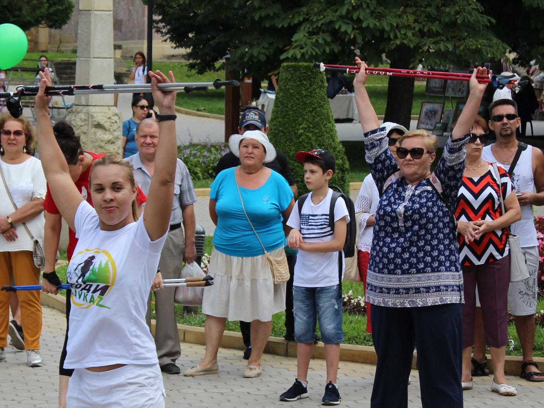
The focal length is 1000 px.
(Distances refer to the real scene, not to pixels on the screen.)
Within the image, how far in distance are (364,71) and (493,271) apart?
7.88 feet

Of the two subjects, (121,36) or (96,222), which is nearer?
(96,222)

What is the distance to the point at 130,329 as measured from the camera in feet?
13.2

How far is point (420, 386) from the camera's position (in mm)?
6057

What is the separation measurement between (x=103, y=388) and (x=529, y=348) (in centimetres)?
516

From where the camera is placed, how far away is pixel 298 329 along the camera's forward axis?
25.0ft

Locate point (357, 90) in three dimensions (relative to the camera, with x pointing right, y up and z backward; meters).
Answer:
(0.51, 0.68, -6.07)

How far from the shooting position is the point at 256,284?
26.7 ft

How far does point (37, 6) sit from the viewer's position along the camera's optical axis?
36.6 metres

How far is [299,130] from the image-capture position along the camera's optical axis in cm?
1189

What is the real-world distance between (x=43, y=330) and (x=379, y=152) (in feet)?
15.6

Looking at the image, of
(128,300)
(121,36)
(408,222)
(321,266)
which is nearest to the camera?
(128,300)

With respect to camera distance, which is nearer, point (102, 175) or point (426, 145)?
point (102, 175)

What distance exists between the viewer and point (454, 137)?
5.93 meters

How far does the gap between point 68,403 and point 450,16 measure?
1760cm

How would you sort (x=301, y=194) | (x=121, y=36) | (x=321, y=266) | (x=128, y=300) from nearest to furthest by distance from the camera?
(x=128, y=300) → (x=321, y=266) → (x=301, y=194) → (x=121, y=36)

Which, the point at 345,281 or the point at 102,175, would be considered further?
the point at 345,281

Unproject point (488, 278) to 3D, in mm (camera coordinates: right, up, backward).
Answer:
(1646, -575, -7748)

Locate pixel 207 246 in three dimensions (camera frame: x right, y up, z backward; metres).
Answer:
(-0.82, -0.54, -12.71)

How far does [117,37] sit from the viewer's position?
5308 cm

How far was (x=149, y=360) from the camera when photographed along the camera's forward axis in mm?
4057

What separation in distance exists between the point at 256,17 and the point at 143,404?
1807cm

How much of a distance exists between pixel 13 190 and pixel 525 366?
14.7 feet
